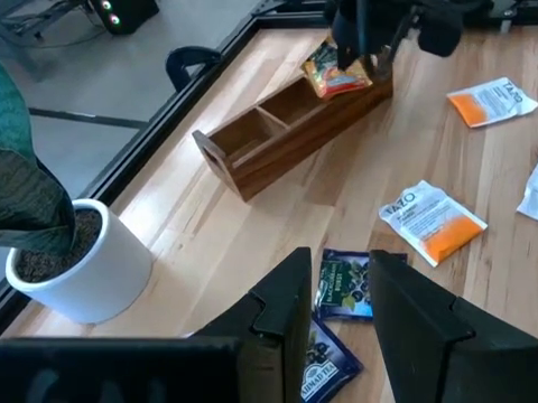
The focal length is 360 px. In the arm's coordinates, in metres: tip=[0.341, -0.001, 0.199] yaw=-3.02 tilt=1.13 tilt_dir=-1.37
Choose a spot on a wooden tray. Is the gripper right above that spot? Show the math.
Wooden tray: at (289, 129)
Spot straight below the gripper: below the image
Error right in the image ~ -0.057 m
Error up in the image ~ 0.268 m
Image right, in the arm's axes = (cos(yaw), sin(yaw)) = (cos(-3.02), sin(-3.02)) = (-0.993, -0.121)
Image up, in the arm's axes = (-sin(yaw), cos(yaw)) = (0.121, -0.993)
Move = error right * image right + error up * image up = -0.057 * (-0.993, -0.121) + 0.268 * (0.121, -0.993) = (0.089, -0.259) m
New position = tip + move = (0.341, -0.001) + (0.089, -0.259) = (0.430, -0.260) m
Length of the move = sqrt(0.089**2 + (-0.259)**2) = 0.274 m
Lined up (within 0.02 m)? 0.274 >= 0.02, so no
